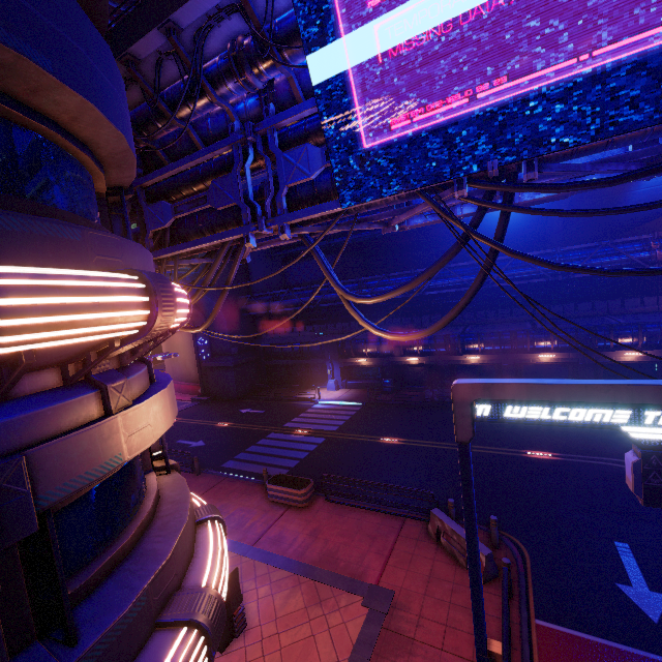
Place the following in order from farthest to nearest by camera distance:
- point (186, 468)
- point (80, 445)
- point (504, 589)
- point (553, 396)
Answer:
point (186, 468)
point (504, 589)
point (553, 396)
point (80, 445)

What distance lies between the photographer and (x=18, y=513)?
306cm

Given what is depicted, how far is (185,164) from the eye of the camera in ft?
29.2

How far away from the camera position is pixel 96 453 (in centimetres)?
387

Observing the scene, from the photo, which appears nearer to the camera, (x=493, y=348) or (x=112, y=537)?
(x=112, y=537)

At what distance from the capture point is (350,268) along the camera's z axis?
3822 centimetres

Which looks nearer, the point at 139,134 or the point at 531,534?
the point at 139,134

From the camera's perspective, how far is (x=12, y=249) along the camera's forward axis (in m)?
3.28

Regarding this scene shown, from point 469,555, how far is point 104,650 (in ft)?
17.5

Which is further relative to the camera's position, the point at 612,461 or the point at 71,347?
the point at 612,461

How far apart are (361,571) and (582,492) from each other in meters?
9.87

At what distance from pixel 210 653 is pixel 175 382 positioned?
40988mm

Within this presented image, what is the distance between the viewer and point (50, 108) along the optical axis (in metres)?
4.18

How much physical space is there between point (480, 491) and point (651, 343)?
18.3m

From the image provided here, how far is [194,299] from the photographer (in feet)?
34.6

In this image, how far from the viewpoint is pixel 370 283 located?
30250mm

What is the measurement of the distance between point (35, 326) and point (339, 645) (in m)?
10.3

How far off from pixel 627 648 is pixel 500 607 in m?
2.70

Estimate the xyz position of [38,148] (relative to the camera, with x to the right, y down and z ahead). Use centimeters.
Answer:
(-383, -239, 434)

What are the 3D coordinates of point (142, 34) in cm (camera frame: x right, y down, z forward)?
(-419, -657, 734)

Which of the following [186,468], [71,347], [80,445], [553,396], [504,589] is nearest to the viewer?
[71,347]

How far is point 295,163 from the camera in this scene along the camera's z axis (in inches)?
291

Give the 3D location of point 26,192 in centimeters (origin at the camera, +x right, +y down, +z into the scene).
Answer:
(-381, -173, 414)
